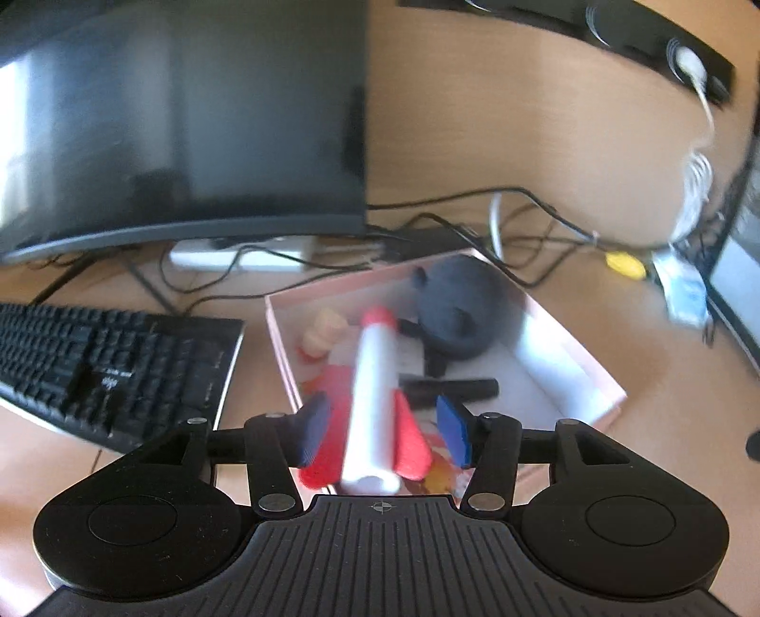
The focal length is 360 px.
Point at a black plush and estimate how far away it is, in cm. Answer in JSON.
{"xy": [460, 307], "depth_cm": 24.9}
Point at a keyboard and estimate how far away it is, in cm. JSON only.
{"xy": [112, 380], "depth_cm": 22.6}
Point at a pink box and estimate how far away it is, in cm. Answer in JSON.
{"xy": [547, 376], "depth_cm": 26.8}
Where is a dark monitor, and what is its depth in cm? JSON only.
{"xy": [148, 121], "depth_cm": 22.8}
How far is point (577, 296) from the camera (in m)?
0.382
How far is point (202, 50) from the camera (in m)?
0.199
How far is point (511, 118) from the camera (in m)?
0.350
